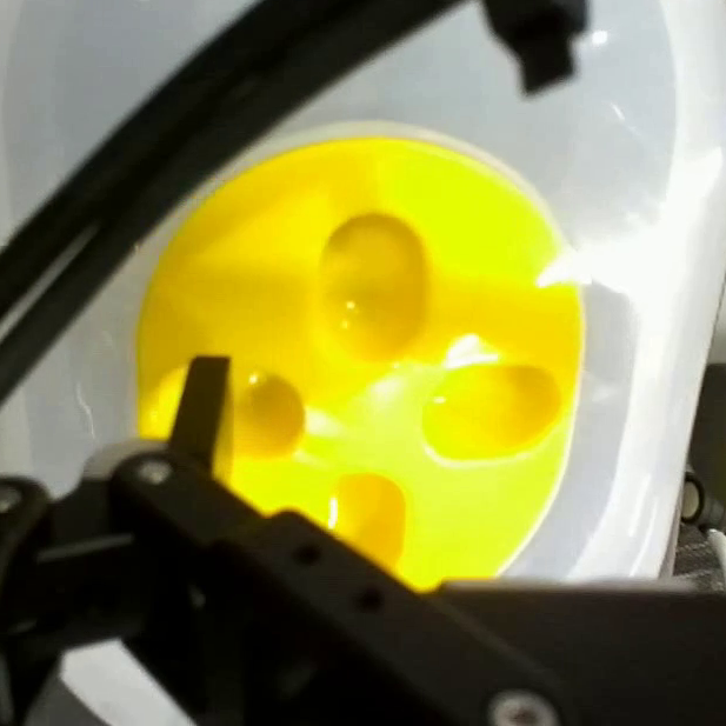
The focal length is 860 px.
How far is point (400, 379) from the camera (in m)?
0.172
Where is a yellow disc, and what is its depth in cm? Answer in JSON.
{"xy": [353, 274], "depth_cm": 17.0}
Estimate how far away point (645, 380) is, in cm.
25.7
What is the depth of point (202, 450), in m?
0.124
